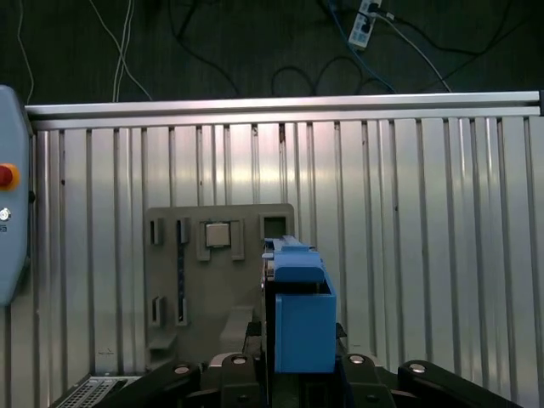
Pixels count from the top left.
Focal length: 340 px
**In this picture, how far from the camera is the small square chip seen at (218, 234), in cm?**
46.4 centimeters

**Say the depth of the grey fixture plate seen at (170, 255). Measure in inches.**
18.5 inches

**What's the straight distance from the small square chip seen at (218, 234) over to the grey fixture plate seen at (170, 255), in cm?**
7.5 centimeters

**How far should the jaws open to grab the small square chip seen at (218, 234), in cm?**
3.2 centimeters

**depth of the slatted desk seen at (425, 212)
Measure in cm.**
48.8 centimeters

